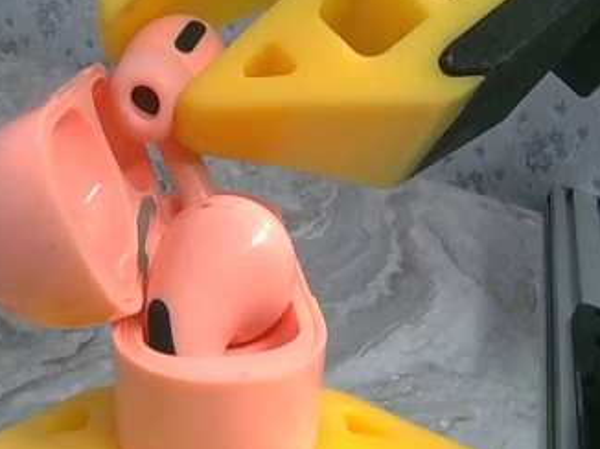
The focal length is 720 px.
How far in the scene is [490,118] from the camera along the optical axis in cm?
11.5

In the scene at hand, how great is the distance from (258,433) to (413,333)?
0.464 meters

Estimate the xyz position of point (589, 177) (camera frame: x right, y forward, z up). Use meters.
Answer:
(0.285, 0.757, 0.048)

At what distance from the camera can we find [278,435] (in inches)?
2.66

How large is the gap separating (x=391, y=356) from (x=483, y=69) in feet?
1.385

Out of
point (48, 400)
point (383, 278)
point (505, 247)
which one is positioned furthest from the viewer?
point (505, 247)

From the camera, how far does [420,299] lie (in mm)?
555

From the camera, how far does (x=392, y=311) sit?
21.07 inches

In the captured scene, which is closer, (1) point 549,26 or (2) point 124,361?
(2) point 124,361

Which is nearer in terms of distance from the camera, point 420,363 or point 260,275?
point 260,275

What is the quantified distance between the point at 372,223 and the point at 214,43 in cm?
53.6

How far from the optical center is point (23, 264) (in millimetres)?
60

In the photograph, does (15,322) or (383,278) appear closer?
(15,322)

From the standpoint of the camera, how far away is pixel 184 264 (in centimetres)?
7.1

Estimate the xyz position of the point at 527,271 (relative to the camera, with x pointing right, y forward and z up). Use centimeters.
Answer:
(18.2, 61.9, -3.7)

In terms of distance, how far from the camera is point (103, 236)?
6.9cm

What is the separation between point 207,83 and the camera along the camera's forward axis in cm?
9.3

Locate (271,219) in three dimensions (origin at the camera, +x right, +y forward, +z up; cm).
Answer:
(-0.3, 7.5, 0.1)

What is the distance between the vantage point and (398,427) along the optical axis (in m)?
0.081

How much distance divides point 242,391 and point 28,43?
0.899 meters

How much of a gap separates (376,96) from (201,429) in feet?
0.151

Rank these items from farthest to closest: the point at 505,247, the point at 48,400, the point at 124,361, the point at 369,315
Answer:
the point at 505,247
the point at 369,315
the point at 48,400
the point at 124,361
